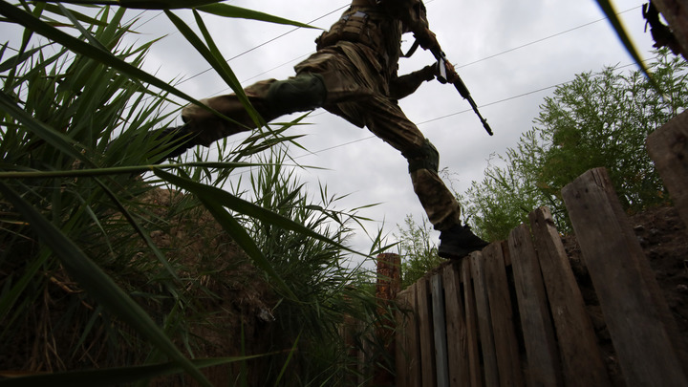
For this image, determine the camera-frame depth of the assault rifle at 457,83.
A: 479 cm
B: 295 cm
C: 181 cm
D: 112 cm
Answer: B: 295 cm
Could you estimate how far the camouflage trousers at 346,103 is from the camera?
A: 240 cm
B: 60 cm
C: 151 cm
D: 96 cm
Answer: A: 240 cm
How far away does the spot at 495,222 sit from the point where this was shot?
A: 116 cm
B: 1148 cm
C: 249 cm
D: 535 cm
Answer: C: 249 cm
